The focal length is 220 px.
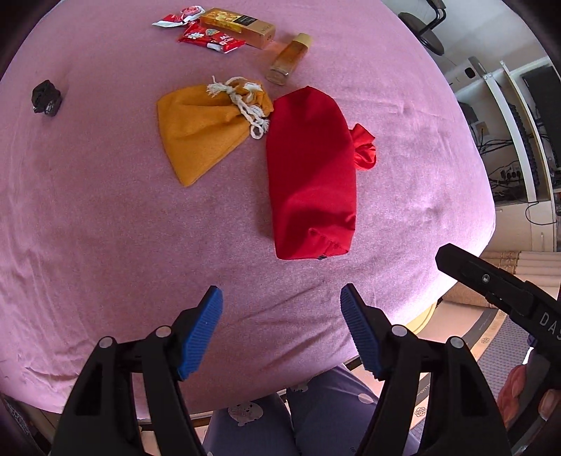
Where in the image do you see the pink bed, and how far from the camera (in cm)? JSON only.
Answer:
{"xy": [105, 218], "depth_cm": 19.2}

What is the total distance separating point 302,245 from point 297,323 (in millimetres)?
96

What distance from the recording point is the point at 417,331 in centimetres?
59.0

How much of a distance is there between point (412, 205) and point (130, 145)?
0.390m

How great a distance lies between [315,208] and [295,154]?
0.201 feet

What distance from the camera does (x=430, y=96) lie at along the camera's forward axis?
31.2cm

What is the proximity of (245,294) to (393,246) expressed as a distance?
0.655ft

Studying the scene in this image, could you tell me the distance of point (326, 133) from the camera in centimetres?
20.5

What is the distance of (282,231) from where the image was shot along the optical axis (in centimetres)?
21.2

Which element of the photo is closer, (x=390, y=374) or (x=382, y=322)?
(x=390, y=374)

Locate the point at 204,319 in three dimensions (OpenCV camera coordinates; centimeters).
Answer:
(-3.6, 3.9, 9.1)

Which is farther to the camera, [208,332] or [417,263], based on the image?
[417,263]

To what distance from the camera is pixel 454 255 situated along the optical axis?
0.100 metres

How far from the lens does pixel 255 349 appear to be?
22.0 cm

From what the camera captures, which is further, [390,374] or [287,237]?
[287,237]

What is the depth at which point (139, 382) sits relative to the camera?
182 millimetres

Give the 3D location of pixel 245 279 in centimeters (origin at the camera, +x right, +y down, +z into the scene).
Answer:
(-3.8, 4.8, 22.6)

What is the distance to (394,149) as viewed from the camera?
0.903 feet
